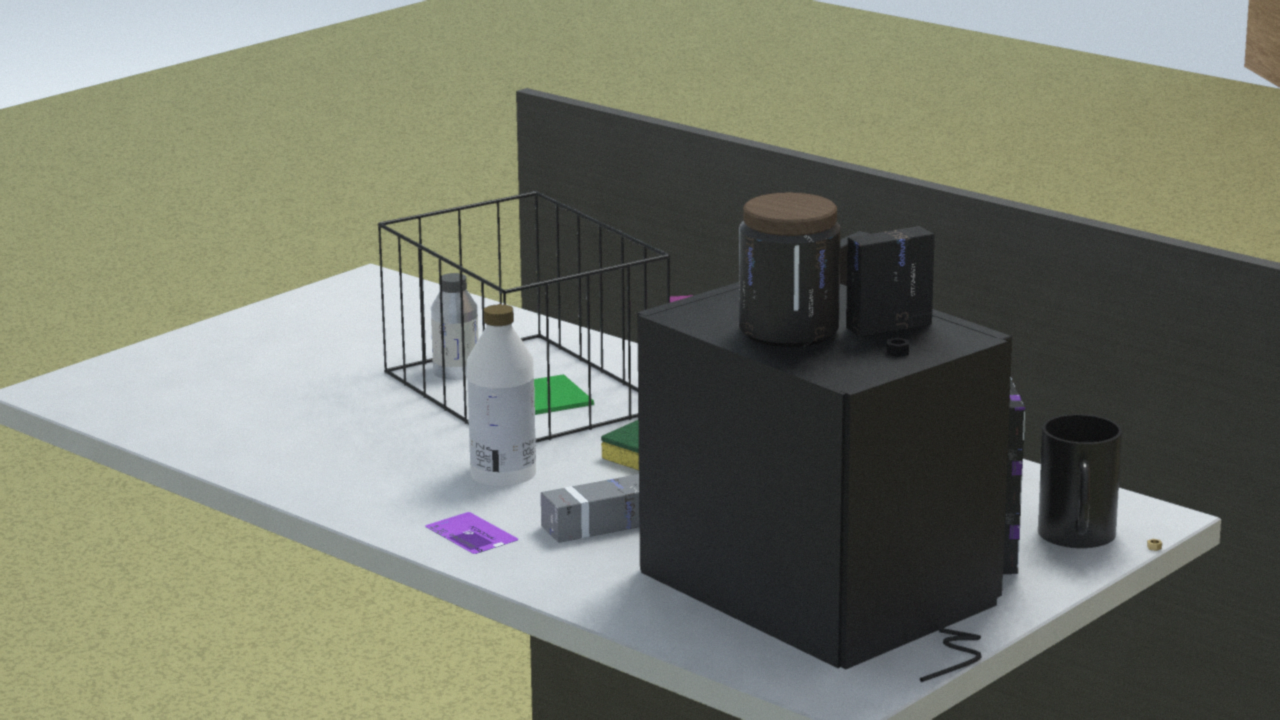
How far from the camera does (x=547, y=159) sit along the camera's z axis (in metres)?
3.670

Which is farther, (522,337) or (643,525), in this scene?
(522,337)

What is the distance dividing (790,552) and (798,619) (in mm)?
62

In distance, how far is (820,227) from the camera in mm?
2465

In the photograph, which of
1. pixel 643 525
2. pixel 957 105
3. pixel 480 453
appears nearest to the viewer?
pixel 643 525

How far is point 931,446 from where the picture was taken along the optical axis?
2.475 metres

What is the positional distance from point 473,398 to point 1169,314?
2.589 feet

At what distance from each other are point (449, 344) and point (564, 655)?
0.896 m

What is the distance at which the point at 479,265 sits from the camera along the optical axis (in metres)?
6.186

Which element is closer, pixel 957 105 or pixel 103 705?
pixel 103 705

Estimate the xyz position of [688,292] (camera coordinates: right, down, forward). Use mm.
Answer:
(61, -85, 3566)

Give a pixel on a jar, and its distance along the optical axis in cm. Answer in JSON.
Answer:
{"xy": [789, 269], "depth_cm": 246.6}

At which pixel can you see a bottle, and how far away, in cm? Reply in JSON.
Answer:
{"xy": [501, 403], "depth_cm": 283.6}

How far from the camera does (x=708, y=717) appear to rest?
3.755 metres

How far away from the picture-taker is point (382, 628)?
4510 mm

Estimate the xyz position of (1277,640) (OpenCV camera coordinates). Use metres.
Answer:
(0.702, 0.309, 3.112)

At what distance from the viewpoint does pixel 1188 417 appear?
3110mm

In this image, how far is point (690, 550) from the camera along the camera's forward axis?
260.3 cm

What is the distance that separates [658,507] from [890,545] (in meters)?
0.253
